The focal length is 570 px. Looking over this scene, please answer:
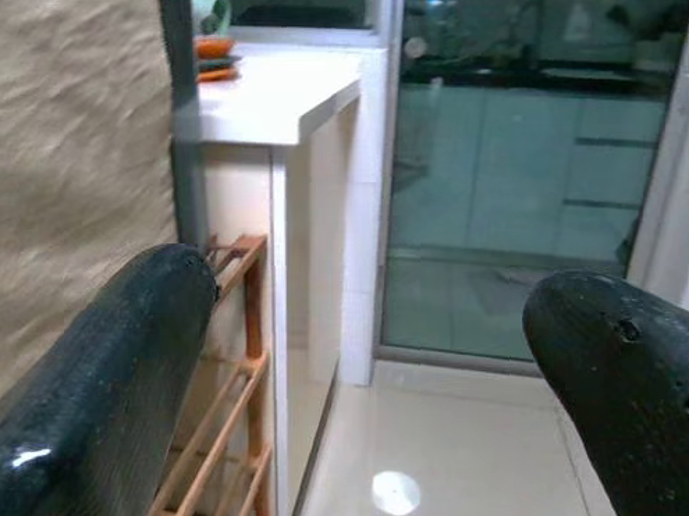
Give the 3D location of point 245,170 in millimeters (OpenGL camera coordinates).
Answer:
(-123, 110, -692)

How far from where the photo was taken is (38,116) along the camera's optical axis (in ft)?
1.015

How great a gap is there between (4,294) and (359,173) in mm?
813

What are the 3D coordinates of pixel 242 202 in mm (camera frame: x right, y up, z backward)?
(-130, 71, -708)

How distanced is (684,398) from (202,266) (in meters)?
0.075

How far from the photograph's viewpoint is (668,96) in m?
1.056

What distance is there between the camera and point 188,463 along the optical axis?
644mm

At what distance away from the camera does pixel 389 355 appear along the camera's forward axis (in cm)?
133.2

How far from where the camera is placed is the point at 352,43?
101.7cm

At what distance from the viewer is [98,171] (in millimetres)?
368

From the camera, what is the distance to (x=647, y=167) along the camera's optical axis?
1112 millimetres

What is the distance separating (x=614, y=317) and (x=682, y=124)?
115.0 centimetres

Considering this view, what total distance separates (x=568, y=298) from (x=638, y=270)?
118.4 cm

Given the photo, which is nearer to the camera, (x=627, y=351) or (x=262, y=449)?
(x=627, y=351)

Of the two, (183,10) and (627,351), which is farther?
(183,10)

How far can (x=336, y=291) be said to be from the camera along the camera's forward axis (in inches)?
41.68

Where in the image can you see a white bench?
(269, 98)
